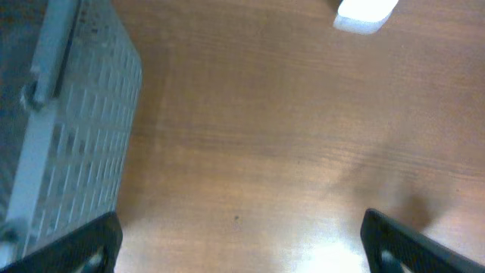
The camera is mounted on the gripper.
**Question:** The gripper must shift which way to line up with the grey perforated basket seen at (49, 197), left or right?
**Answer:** left

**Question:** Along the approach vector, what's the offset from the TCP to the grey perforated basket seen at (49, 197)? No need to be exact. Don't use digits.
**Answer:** eighty-three millimetres

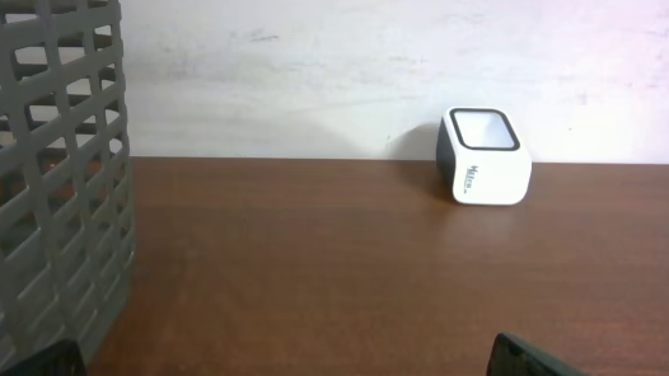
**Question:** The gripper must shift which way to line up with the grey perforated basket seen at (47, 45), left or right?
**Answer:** left

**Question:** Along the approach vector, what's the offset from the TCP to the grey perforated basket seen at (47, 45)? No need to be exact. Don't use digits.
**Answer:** one hundred thirty-three millimetres

